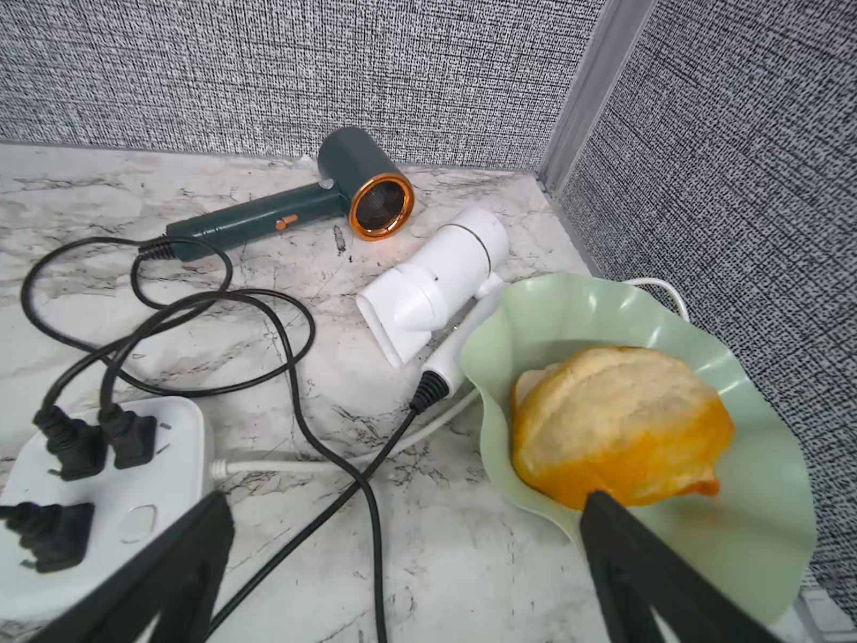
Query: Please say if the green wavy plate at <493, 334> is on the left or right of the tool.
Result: right
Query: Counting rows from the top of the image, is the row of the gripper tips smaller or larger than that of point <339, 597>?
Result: smaller
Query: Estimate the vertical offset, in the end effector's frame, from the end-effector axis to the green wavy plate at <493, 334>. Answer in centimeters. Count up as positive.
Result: -4.9
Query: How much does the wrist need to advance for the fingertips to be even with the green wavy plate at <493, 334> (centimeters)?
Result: 17.8
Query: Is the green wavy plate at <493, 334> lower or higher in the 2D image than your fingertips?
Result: higher
